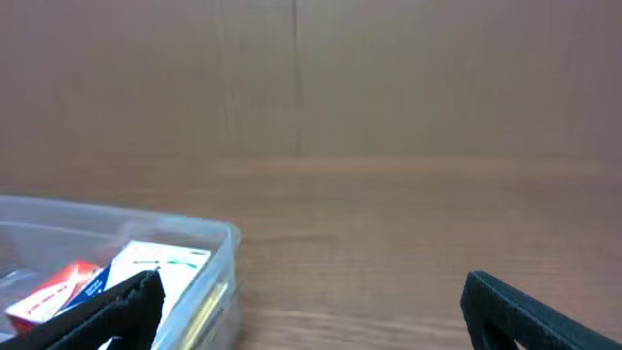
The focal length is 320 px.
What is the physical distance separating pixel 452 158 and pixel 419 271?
33.3 cm

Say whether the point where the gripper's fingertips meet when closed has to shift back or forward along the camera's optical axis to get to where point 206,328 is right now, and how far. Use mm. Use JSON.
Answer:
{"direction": "forward", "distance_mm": 139}

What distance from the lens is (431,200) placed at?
0.474 m

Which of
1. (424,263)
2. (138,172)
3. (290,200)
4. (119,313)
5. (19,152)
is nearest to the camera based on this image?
(119,313)

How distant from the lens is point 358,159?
2.050 feet

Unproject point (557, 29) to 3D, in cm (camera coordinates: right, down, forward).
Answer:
(40.2, -23.2, 50.3)

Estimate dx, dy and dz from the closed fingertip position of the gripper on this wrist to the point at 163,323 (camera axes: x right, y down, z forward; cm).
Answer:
(-9.5, 6.4, 11.2)

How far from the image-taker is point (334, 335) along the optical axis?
0.926 feet

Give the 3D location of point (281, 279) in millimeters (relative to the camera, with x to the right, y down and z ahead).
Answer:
(-30, 117, 348)

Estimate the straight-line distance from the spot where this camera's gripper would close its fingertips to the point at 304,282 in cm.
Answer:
26.1

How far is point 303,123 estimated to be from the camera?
2.040 feet

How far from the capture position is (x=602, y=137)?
0.561 m

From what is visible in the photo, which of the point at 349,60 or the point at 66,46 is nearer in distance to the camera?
the point at 349,60

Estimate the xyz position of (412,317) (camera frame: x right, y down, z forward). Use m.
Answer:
(0.098, 0.135, 0.295)

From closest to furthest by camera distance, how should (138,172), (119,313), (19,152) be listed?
1. (119,313)
2. (138,172)
3. (19,152)

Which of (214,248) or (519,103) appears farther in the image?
(519,103)

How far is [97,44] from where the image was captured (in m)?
0.603

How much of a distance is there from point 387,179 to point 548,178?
26.2 centimetres

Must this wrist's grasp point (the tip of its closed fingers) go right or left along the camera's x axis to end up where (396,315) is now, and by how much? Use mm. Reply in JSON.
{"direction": "right", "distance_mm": 83}

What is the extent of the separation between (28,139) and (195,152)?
0.403 meters

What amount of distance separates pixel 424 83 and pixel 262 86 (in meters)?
0.296

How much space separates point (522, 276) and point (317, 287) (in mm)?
218

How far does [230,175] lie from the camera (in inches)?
23.23

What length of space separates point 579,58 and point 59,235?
2.572 feet

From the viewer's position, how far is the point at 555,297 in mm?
305

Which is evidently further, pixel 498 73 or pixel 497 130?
pixel 497 130

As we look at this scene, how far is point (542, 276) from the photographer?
33.0 cm
